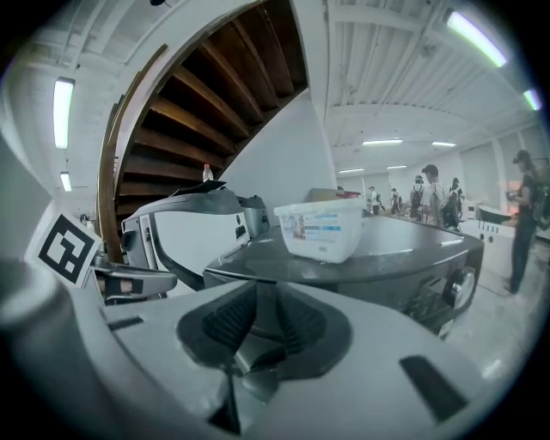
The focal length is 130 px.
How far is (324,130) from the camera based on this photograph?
5.489 ft

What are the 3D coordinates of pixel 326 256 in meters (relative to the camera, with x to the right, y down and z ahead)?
(0.090, 0.058, 0.190)

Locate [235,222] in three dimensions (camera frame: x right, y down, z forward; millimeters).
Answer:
(-166, 13, 631)

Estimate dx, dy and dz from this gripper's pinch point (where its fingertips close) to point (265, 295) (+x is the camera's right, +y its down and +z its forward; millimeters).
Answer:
(1, 50, 56)

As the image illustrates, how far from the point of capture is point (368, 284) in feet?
0.426

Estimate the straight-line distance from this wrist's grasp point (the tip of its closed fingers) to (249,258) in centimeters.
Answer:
18.0

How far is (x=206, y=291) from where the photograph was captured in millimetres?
80

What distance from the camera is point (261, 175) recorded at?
161.7 centimetres

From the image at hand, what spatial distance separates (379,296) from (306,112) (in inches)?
80.63

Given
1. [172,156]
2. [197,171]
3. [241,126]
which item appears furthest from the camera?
[197,171]

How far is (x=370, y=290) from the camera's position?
0.422ft

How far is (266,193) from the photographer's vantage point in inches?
64.49

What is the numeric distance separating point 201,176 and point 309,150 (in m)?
1.443

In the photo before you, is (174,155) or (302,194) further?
(302,194)

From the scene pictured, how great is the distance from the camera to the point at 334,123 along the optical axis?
2.344 meters

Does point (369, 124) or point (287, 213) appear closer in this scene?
point (287, 213)

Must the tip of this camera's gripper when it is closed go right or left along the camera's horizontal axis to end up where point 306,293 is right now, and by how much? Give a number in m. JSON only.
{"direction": "right", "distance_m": 0.033}

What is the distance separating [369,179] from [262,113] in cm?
452.8

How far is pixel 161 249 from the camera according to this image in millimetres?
428

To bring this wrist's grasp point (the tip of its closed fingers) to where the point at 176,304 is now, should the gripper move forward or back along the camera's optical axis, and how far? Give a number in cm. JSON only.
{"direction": "back", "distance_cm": 4.9}

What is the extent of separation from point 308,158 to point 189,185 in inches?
63.71

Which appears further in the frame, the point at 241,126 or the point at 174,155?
the point at 241,126

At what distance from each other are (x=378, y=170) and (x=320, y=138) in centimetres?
385.9

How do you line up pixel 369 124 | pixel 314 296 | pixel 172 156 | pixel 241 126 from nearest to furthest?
pixel 314 296, pixel 172 156, pixel 241 126, pixel 369 124

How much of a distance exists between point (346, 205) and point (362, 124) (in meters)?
3.722

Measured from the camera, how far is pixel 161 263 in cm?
42.9

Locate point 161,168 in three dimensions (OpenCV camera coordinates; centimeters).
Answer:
(-107.3, -50.3, 102.1)
